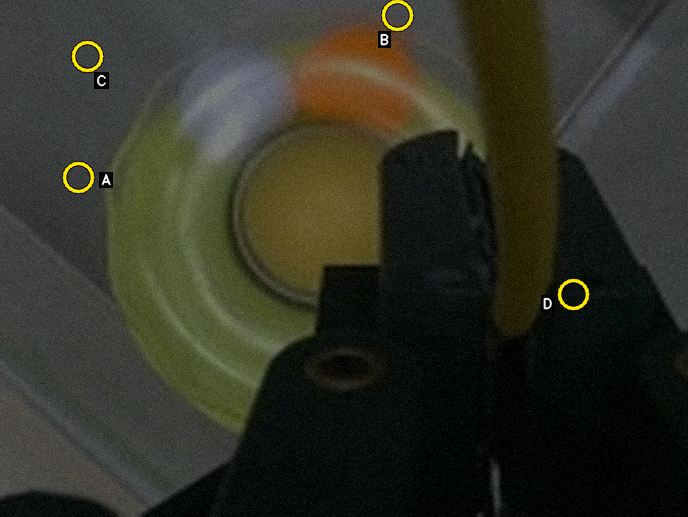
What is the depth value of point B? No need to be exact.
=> roughly 15 inches
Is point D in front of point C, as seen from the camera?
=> yes
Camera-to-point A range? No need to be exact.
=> roughly 15 inches
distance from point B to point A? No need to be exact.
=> roughly 6 inches
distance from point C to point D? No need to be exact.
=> roughly 13 inches
